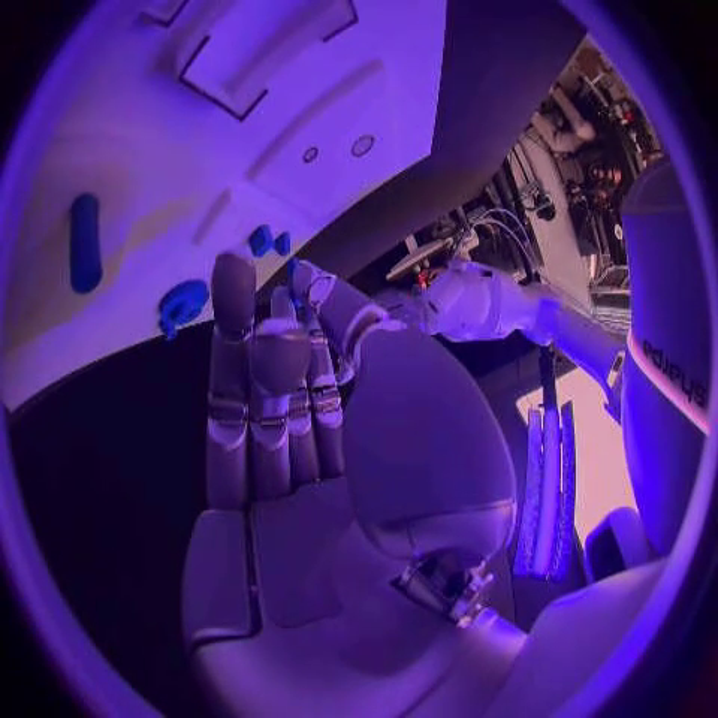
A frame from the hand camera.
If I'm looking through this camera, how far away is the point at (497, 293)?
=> Close to 296 millimeters.
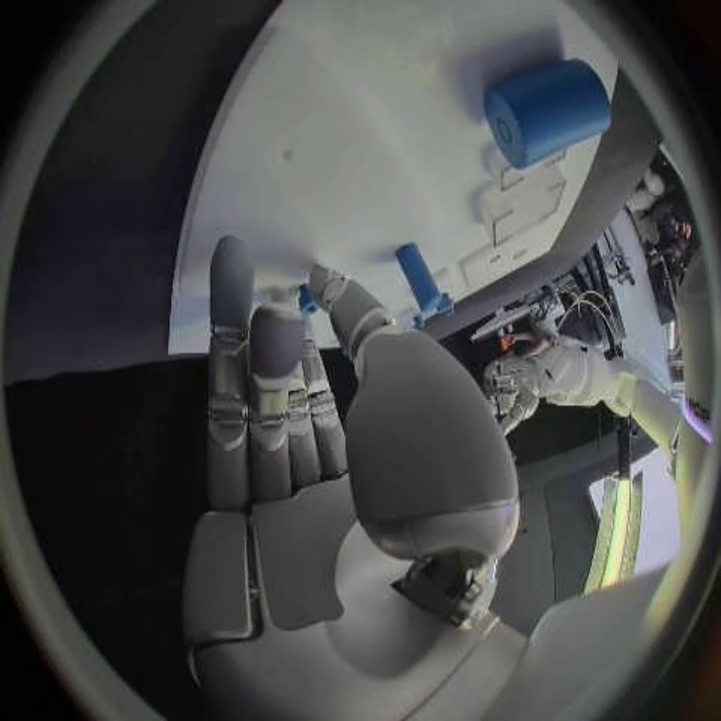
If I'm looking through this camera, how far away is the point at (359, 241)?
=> Close to 116 millimeters.
